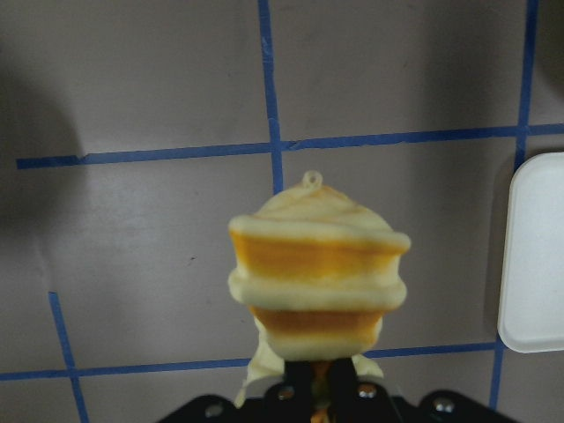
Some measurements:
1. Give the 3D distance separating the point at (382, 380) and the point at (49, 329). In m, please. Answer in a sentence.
In the real scene, the point at (382, 380) and the point at (49, 329) are separated by 0.439 metres, point to point.
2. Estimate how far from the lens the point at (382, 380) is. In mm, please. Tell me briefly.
The point at (382, 380) is at a depth of 121 millimetres.
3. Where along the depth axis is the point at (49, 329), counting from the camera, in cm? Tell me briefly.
The point at (49, 329) is at a depth of 44.6 centimetres.
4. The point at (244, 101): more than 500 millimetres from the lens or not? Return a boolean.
false
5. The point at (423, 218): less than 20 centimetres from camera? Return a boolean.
false
